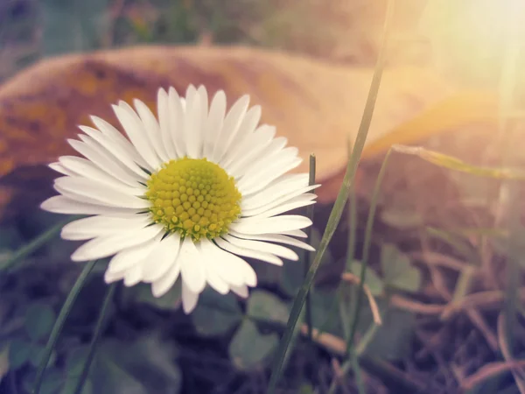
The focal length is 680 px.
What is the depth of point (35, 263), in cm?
7.4
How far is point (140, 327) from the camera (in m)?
0.072
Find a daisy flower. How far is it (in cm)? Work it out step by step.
Pixel: (183, 193)
Endpoints: (54, 188), (314, 201)
Size in pixels = √((314 − 54)² + (201 − 188)²) = 260 px
True size ≈ 2.3 cm
Distance = focal length × true size / size in pixels = 680 × 2.3 / 260 = 6.0 cm
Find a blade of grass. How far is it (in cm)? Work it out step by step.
Pixel: (367, 249)
Endpoints: (348, 351), (390, 148)
Size in pixels = √((390 − 348)² + (351 − 148)²) = 207 px
True size ≈ 1.9 cm
Distance = focal length × true size / size in pixels = 680 × 1.9 / 207 = 6.2 cm
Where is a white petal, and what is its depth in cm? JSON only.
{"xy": [81, 207], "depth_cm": 5.4}
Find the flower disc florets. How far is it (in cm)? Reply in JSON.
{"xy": [193, 198], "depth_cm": 6.0}
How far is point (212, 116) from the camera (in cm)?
6.4
